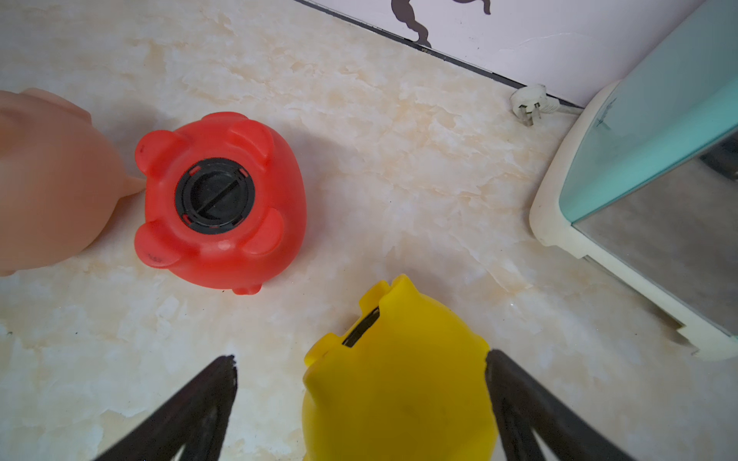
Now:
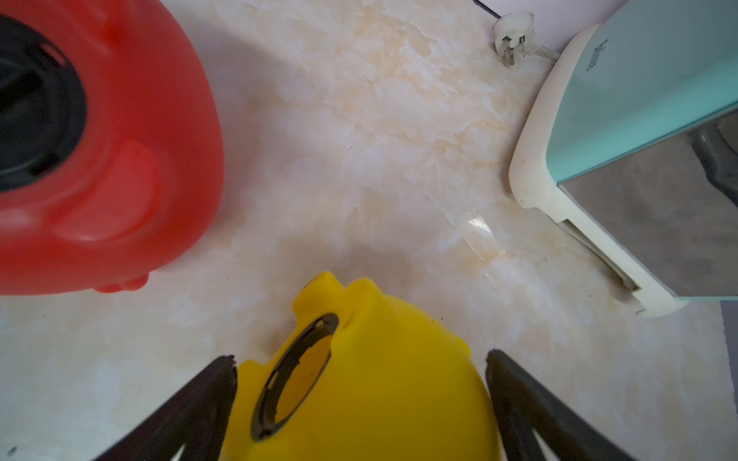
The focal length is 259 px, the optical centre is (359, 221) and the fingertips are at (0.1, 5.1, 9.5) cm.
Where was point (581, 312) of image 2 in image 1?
[625, 349]
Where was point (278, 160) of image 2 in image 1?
[338, 213]
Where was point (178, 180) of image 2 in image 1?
[288, 226]
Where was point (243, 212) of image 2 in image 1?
[315, 249]
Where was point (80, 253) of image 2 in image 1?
[245, 262]
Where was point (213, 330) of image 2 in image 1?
[293, 329]
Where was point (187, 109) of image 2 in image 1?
[293, 190]
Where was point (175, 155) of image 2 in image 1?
[288, 214]
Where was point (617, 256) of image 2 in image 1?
[647, 290]
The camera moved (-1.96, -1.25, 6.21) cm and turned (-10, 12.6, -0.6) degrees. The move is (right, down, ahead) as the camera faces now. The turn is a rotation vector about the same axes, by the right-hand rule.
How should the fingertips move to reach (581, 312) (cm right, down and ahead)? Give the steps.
Same point in image 1: (625, 349)
Lens distortion: small
Without the rotation = (625, 349) rotated by (10, -12.6, 0.6) degrees = (516, 283)
Disparity in x = 516 - 581 = -65 px
Pixels from centre = 516 - 359 = 157 px
Depth = (focal length * move right - pixels from centre * move ahead) / disparity = (259 * (-1.96) - 157 * 6.21) / (-65) = (-507.64 - 974.97) / (-65) = -1482.61 / (-65) = 22.8 cm
Right of the camera ≈ 19.6 cm
Down from the camera ≈ 7.5 cm
From the fingertips = (right, down, depth) - fingertips = (19.6, 7.5, 22.8) - (0.1, 5.1, 9.5) = (19.5, 2.4, 13.3) cm
Would the fingertips close on that exact spot? no
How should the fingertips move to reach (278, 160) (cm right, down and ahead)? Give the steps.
Same point in image 1: (338, 213)
Lens distortion: small
Without the rotation = (338, 213) rotated by (10, -12.6, 0.6) degrees = (278, 165)
Disparity in y = 165 - 160 = 5 px, too small to triangulate
Depth ≈ 18.2 cm
Right of the camera ≈ -5.7 cm
Down from the camera ≈ -4.0 cm
From the fingertips = (right, down, depth) - fingertips = (-5.7, -4.0, 18.2) - (0.1, 5.1, 9.5) = (-5.8, -9.1, 8.7) cm
Would the fingertips close on that exact spot? no
